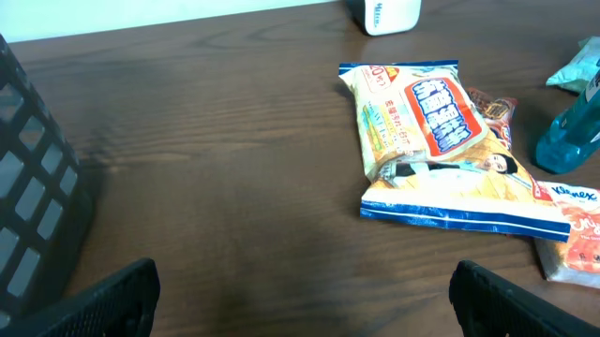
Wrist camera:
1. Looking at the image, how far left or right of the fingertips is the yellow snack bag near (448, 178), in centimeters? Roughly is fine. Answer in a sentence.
With respect to the gripper tips, the lateral displacement of the yellow snack bag near (448, 178) is 10 centimeters right.
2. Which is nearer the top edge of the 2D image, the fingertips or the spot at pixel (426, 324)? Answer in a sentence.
The fingertips are nearer the top of the 2D image than the spot at pixel (426, 324).
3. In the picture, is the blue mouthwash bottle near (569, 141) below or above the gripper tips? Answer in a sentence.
The blue mouthwash bottle near (569, 141) appears above the gripper tips in the picture.
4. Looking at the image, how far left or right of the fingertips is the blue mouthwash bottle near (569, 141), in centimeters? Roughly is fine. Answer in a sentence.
With respect to the gripper tips, the lateral displacement of the blue mouthwash bottle near (569, 141) is 23 centimeters right.
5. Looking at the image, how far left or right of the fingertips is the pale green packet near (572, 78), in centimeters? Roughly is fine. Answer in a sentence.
With respect to the gripper tips, the lateral displacement of the pale green packet near (572, 78) is 30 centimeters right.
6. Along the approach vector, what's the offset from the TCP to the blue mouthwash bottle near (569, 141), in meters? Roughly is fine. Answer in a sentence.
The forward offset of the blue mouthwash bottle near (569, 141) from the gripper's fingertips along the tool axis is 0.17 meters.
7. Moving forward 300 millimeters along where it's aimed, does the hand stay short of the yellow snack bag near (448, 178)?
No
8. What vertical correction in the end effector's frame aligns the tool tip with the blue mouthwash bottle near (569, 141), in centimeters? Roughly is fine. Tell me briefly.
Move the gripper 2 centimeters down.
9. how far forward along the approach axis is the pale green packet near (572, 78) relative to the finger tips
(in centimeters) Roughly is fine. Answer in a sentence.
To be level with the pale green packet near (572, 78), the gripper must still advance 28 centimeters.
